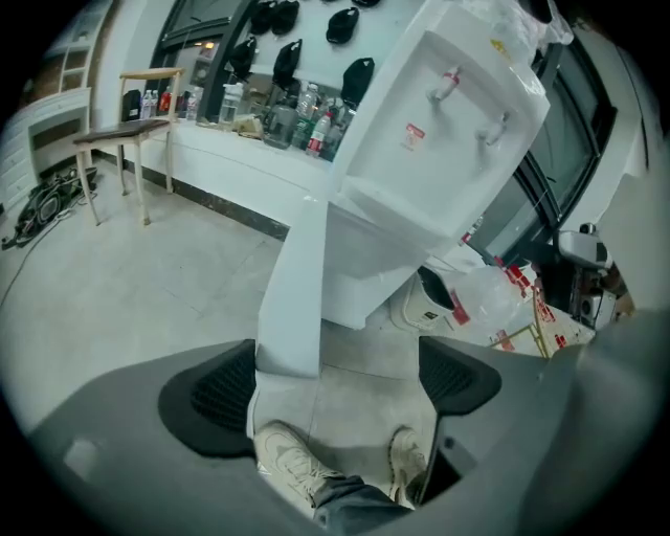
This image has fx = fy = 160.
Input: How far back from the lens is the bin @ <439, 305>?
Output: approximately 52.2 centimeters
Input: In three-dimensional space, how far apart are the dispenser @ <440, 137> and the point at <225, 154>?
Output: approximately 76.4 centimeters
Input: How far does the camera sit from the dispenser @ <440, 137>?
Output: approximately 19.9 centimeters
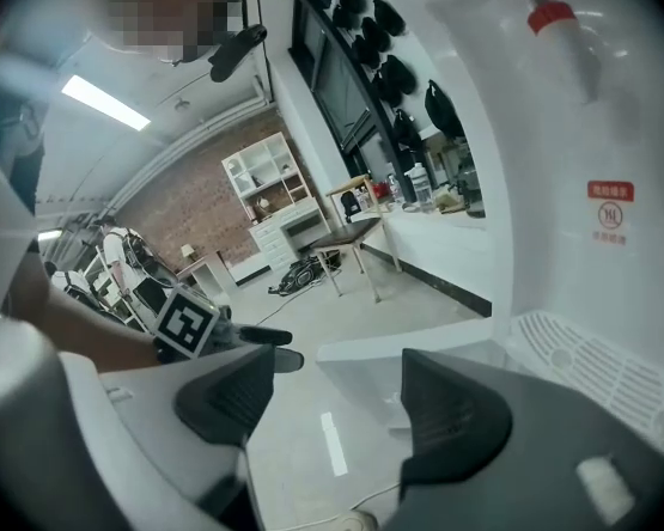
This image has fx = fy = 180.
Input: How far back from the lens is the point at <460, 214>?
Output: approximately 62.1 centimeters
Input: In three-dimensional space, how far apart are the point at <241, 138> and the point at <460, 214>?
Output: approximately 334.8 centimeters
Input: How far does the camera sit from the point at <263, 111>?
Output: approximately 241.2 centimeters
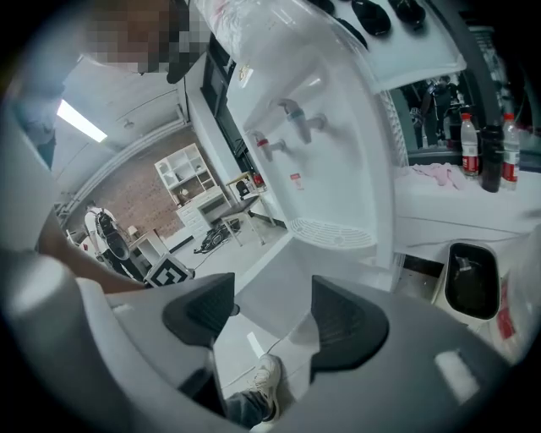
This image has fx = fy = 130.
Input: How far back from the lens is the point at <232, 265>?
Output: approximately 113.1 centimeters
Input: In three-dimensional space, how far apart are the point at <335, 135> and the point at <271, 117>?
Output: approximately 12.3 centimeters
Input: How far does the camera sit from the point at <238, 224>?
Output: approximately 209.6 centimeters
